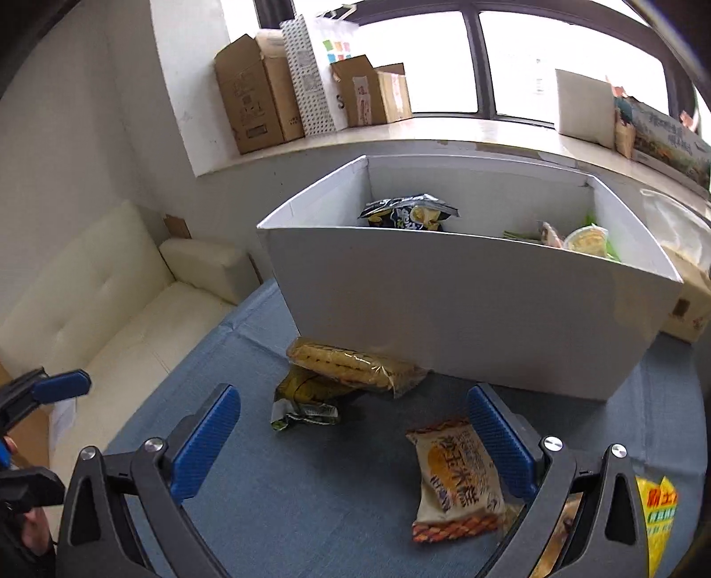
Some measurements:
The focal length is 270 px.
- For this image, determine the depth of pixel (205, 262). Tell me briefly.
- 30.8 inches or so.
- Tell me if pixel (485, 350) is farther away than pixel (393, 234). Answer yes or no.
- yes
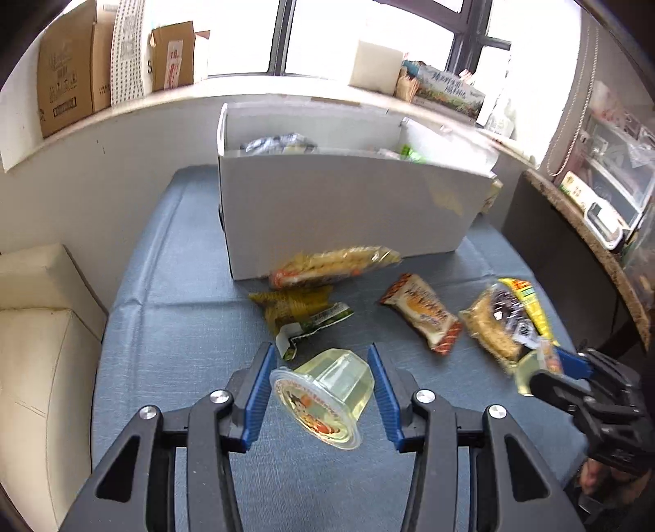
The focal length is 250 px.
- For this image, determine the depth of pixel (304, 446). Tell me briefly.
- 5.6 inches or so.
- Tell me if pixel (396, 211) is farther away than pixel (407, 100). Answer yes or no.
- no
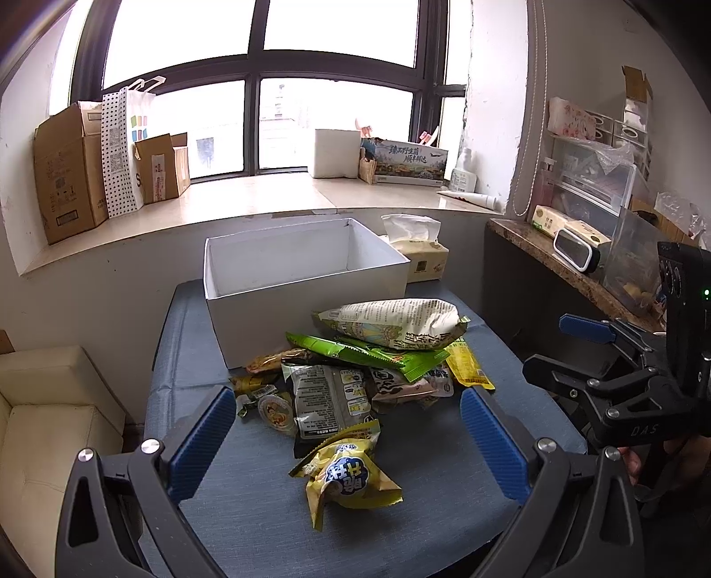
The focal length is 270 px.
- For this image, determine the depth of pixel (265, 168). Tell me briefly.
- 37.3 inches or so.
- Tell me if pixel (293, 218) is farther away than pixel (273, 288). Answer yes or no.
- yes
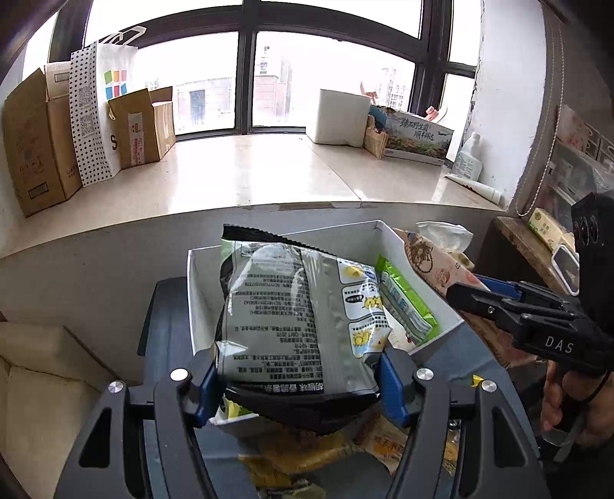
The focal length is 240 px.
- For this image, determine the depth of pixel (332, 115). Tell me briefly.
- 23.3 inches or so.
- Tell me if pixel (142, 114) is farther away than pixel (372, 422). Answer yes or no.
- yes
